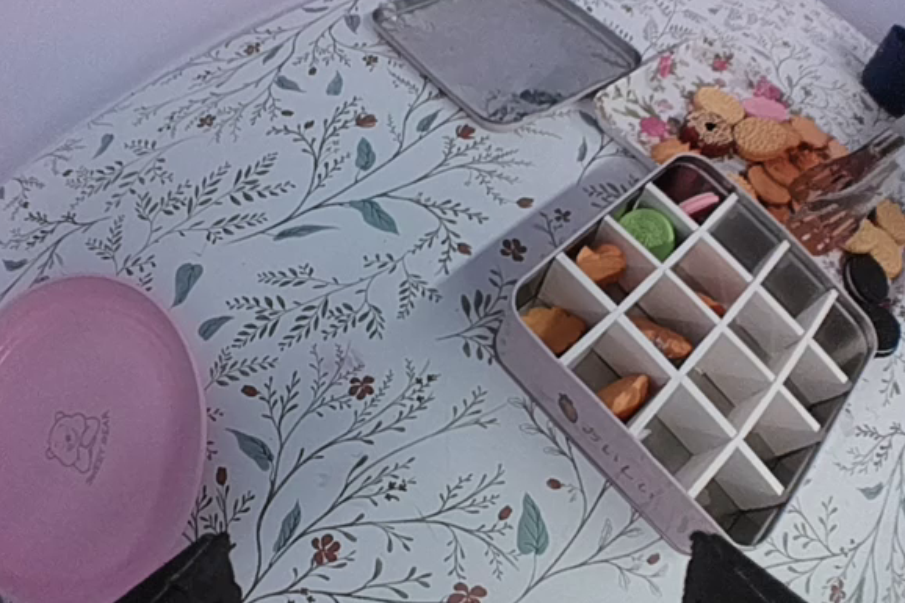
How far to the side of the end effector does the shallow metal tray seen at [500, 41] lie?
A) left 34 mm
B) right 34 mm
B
How far left or right of the fingertips is the pink plate seen at [85, 409]?
A) left 222 mm
B) right 222 mm
A
need to line up on the golden cookie seen at [761, 137], how much each way
A) left 248 mm and down 47 mm
B) left 248 mm and up 47 mm
C) right 248 mm and down 47 mm
D) right 248 mm and up 47 mm
D
Tell me the distance from the viewpoint to the shallow metal tray seen at [500, 41].
A) 68 mm
B) 233 mm
C) 430 mm
D) 126 mm
C
